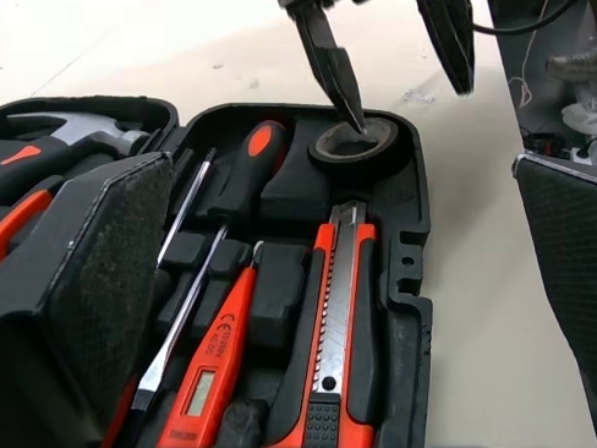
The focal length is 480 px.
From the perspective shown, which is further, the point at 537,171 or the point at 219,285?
the point at 219,285

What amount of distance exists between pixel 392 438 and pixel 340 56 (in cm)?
20.8

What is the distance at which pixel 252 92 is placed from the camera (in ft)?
1.35

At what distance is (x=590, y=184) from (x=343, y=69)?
0.23m

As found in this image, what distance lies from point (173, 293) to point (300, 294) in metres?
0.06

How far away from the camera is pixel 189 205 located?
0.26 metres

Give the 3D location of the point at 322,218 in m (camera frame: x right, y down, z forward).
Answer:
(0.013, -0.003, 0.253)

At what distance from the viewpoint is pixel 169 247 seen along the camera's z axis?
23.4 cm

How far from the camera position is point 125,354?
7.6 cm

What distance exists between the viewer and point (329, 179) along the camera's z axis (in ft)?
0.88

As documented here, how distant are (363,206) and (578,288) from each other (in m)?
0.18

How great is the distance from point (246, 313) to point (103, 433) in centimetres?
13.8

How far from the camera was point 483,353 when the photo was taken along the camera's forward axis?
0.689 ft

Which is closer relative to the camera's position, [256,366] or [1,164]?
[256,366]

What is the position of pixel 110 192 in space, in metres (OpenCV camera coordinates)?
(-0.027, -0.005, 0.072)

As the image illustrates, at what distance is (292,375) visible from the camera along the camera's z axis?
18.7 centimetres

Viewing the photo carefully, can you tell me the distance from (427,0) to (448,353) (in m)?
0.17

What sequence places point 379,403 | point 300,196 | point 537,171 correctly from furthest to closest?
1. point 300,196
2. point 379,403
3. point 537,171

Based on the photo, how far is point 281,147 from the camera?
290mm

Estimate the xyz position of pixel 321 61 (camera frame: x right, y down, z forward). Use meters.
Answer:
(0.013, -0.093, 0.274)

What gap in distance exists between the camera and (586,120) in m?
1.23

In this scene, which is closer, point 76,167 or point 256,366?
point 256,366

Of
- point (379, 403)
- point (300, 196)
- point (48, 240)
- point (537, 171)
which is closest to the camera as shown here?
point (48, 240)
